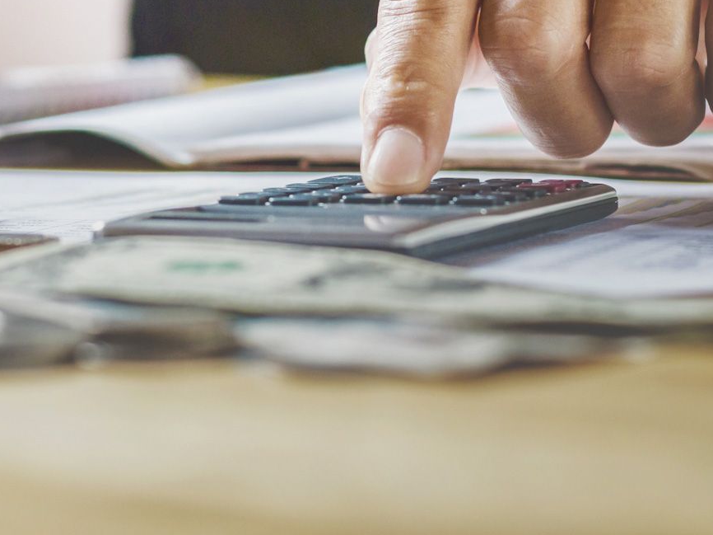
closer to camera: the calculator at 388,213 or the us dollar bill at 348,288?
us dollar bill
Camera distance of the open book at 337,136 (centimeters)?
51.9
